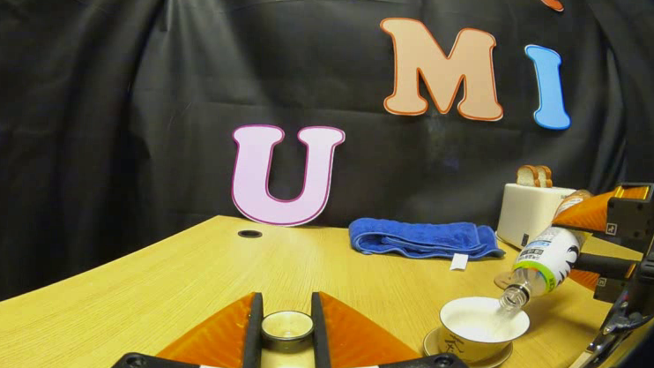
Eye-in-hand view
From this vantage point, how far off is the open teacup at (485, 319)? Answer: about 19.5 cm
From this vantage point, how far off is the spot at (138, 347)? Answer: about 16.1 cm
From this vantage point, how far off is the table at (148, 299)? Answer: about 24.7 cm
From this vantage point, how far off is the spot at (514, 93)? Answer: about 64.3 cm
